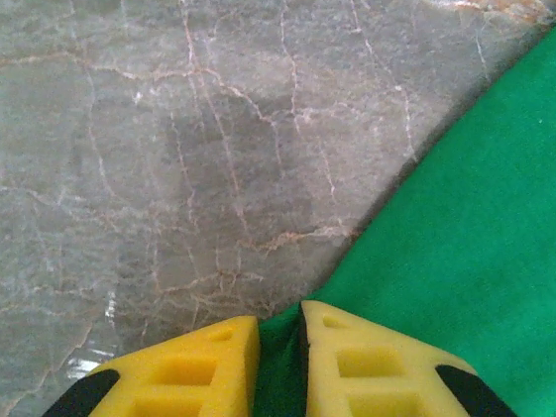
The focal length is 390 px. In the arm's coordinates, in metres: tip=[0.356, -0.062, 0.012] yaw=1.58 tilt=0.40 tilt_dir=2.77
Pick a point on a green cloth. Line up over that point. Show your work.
Green cloth: at (472, 263)
Going straight down, the gripper lands at: (275, 324)
Gap right in the picture ≈ 0.046 m
Gap up in the picture ≈ 0.015 m
Picture right, in the arm's axes = (cos(yaw), sin(yaw)) = (cos(1.58), sin(1.58)) = (-0.009, 1.000)
Picture up, in the arm's axes = (-sin(yaw), cos(yaw)) = (-1.000, -0.009)
Move = gap right × picture right + gap up × picture up = 0.046 × (-0.009, 1.000) + 0.015 × (-1.000, -0.009) = (-0.015, 0.046) m
New position = tip + move = (0.356, -0.062) + (-0.015, 0.046) = (0.341, -0.016) m
Distance to move = √((-0.015)² + 0.046²) = 0.048 m
Lined up to begin with (within 0.02 m)? 0.048 ≥ 0.02, so no
